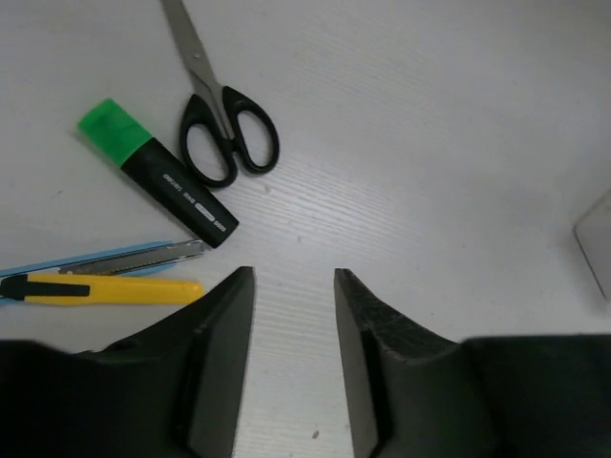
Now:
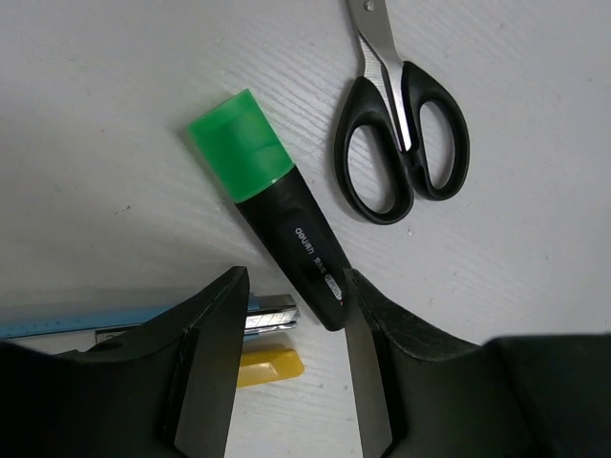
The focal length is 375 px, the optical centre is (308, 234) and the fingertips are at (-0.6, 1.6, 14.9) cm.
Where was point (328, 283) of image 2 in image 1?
[200, 210]
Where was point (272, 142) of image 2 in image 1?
[133, 124]
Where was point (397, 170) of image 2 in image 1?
[224, 152]
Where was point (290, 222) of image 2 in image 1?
[158, 170]
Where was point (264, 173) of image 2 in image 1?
[132, 143]
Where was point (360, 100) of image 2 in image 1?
[193, 108]
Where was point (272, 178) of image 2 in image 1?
[138, 146]
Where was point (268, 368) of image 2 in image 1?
[178, 288]
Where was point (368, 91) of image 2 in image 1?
[198, 102]
